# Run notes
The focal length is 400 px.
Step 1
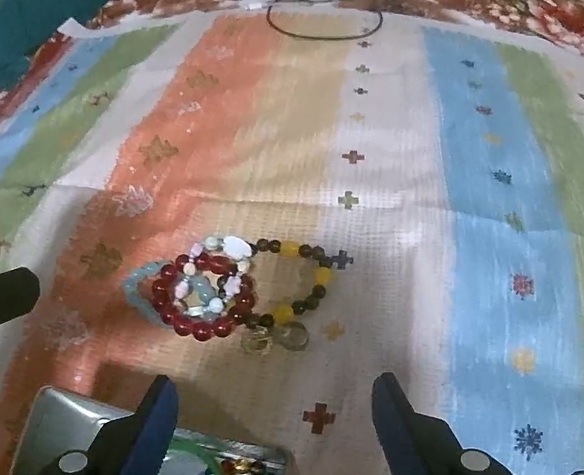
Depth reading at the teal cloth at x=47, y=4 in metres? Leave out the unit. 0.602
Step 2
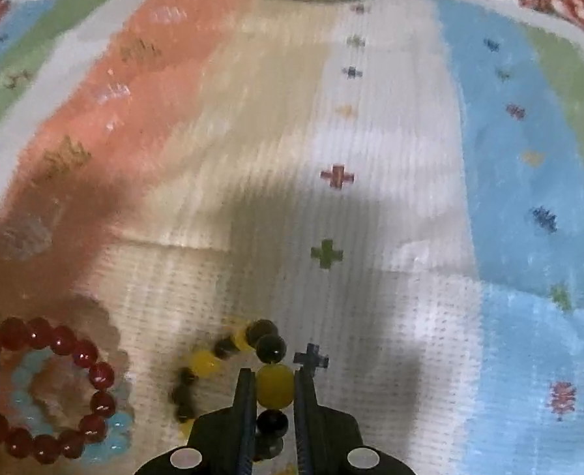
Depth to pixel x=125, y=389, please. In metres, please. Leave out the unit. 0.171
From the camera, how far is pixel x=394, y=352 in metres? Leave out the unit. 0.180
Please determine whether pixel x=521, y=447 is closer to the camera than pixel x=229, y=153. yes
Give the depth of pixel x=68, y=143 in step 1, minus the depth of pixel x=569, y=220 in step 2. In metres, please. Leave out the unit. 0.182
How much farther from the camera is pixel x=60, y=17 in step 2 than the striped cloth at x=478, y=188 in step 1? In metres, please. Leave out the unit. 0.067
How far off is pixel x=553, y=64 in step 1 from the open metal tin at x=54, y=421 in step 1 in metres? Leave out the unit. 0.727
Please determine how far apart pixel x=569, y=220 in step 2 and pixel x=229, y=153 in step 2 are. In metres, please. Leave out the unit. 0.232
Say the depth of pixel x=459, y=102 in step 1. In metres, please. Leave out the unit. 0.405
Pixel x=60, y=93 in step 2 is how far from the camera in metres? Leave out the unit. 0.292
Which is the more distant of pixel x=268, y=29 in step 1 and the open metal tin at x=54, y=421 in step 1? pixel x=268, y=29 in step 1
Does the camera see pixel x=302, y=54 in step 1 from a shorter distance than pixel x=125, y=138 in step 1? no
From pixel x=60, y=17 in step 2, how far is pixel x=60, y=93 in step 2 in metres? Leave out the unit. 0.204
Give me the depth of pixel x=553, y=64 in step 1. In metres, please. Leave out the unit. 0.486
